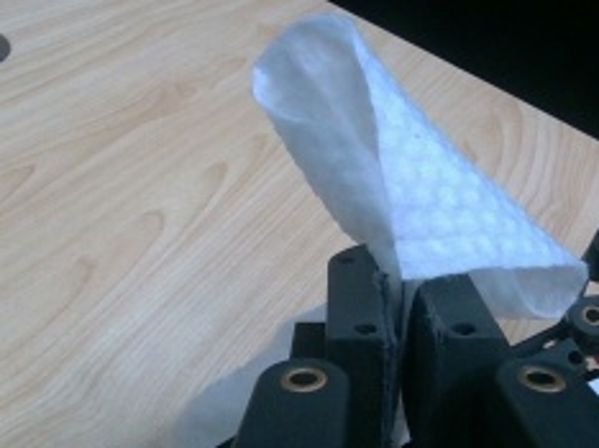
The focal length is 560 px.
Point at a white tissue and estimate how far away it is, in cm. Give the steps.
Position in the image: (415, 203)
Endpoints: (353, 239), (449, 146)
Size in the image = sqrt((449 - 353)^2 + (239 - 146)^2) = 134 px
True size: about 2.5 cm
Distance from the camera = focal length * true size / size in the image = 560 * 2.5 / 134 = 10.4 cm
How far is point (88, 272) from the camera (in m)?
0.235
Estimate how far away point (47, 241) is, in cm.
24.0
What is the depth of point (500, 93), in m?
0.420
